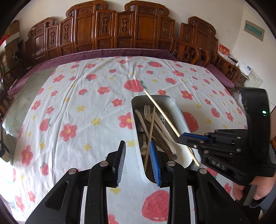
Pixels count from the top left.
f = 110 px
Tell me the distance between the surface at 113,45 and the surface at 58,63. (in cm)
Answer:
62.4 cm
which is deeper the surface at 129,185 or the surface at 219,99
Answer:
the surface at 219,99
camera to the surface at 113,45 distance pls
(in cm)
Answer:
97.7 cm
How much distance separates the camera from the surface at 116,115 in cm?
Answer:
29.1 cm
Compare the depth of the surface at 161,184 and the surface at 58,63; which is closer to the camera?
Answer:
the surface at 161,184
